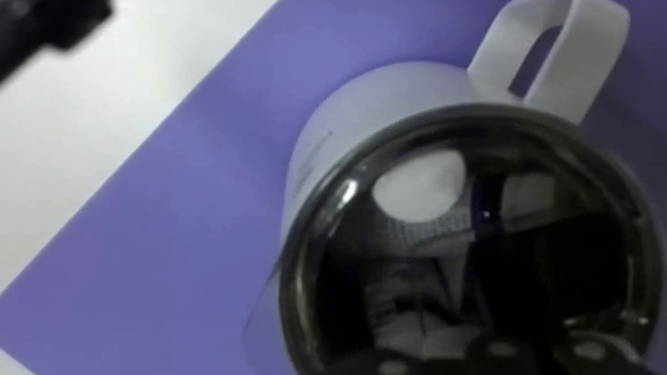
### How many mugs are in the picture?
Just one

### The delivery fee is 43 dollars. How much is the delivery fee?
The delivery fee is 43 dollars.

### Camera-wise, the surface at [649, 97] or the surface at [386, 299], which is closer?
The surface at [386, 299]

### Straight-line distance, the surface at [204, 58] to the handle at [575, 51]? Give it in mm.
121 mm

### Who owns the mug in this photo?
Can't tell from the photo

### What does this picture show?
A white mug with a dark, shiny, reflective round top sits on a purple surface, with a white area beside it and dark parts of a gripper at the edges.

